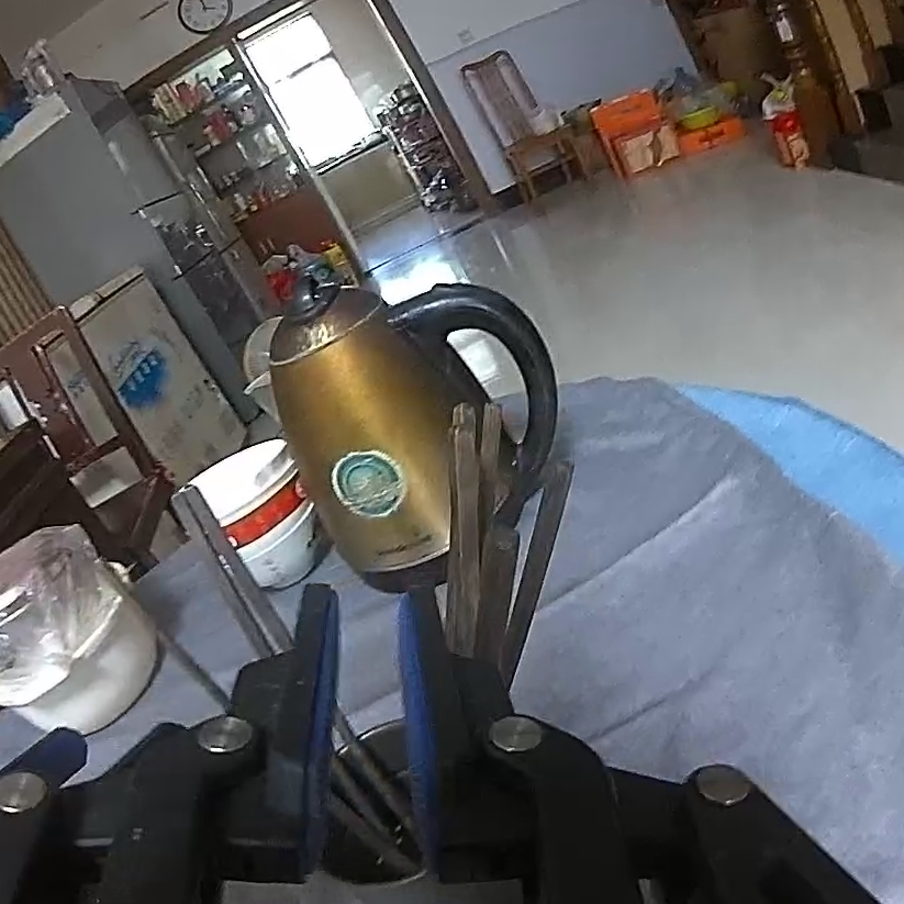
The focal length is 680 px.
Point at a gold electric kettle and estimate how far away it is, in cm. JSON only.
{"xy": [369, 381], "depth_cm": 45.5}
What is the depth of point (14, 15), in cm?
316.0
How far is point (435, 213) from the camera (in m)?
4.640
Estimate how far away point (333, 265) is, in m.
4.304
